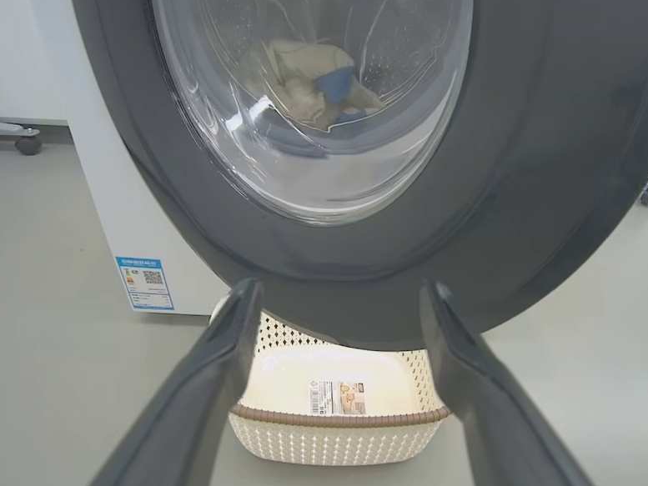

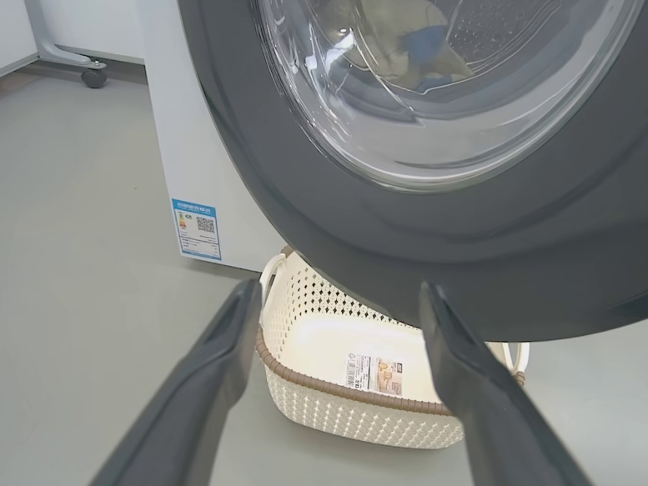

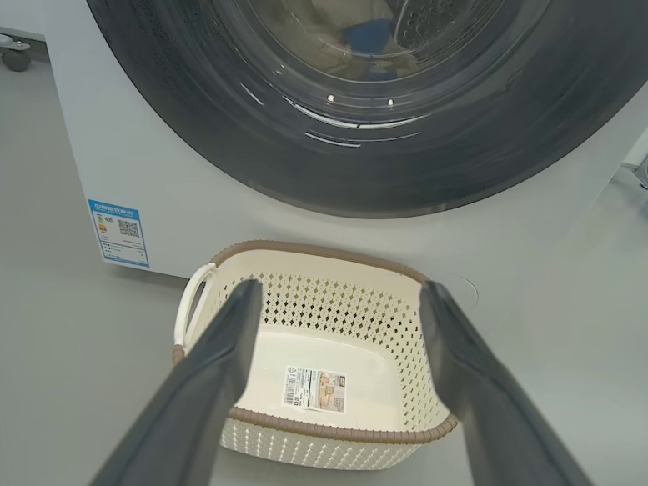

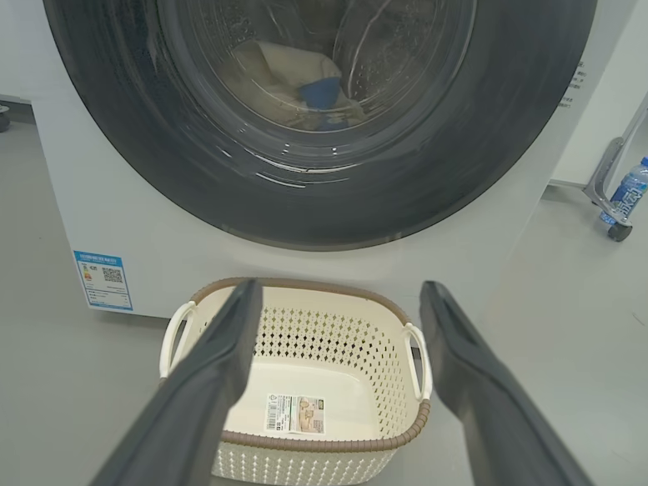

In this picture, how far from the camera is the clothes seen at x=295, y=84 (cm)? about 54.1 cm
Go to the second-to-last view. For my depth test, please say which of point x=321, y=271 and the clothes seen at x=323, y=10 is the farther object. point x=321, y=271
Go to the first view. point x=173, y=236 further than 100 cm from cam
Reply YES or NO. NO
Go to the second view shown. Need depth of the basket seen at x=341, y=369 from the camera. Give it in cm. about 55.4 cm
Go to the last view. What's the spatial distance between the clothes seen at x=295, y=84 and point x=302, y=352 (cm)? about 38.5 cm
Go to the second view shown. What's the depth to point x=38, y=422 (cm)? about 48.5 cm
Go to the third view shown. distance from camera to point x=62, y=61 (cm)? about 39.5 cm
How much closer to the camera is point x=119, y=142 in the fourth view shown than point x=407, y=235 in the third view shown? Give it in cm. 6.5 cm
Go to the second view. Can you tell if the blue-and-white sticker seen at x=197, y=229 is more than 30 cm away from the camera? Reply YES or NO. YES
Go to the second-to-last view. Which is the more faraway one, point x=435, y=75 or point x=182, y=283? point x=182, y=283
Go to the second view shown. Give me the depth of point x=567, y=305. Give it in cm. about 21.1 cm
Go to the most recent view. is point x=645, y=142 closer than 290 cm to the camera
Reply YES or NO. YES
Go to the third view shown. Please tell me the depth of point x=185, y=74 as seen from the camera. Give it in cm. about 36.4 cm
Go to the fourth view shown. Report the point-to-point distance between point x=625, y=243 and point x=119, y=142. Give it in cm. about 124.2 cm
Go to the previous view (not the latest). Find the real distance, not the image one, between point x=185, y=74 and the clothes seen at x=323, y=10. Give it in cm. about 19.3 cm
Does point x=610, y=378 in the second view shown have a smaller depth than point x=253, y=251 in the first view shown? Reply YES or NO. NO
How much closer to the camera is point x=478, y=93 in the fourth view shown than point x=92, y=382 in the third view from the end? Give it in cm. 14.5 cm
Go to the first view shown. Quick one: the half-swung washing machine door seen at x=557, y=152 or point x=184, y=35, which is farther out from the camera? point x=184, y=35
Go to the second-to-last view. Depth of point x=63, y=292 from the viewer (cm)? about 58.3 cm
